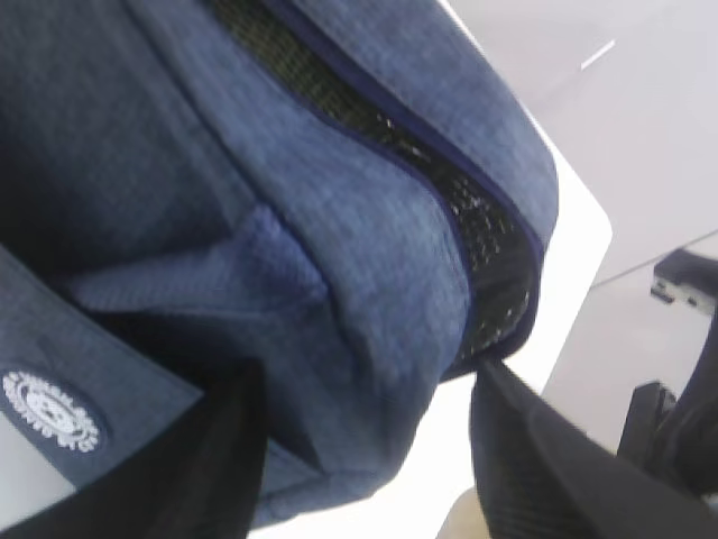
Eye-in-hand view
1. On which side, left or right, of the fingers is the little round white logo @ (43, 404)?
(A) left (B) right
(A) left
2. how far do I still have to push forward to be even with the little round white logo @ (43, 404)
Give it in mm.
16 millimetres.
